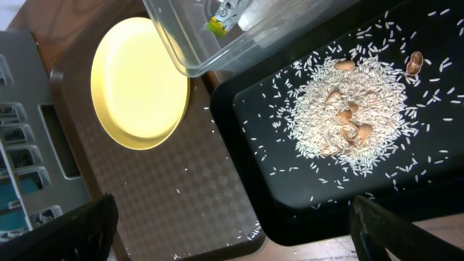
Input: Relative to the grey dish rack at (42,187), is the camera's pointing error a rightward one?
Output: Yes
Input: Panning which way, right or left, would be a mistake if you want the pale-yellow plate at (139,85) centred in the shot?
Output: Right
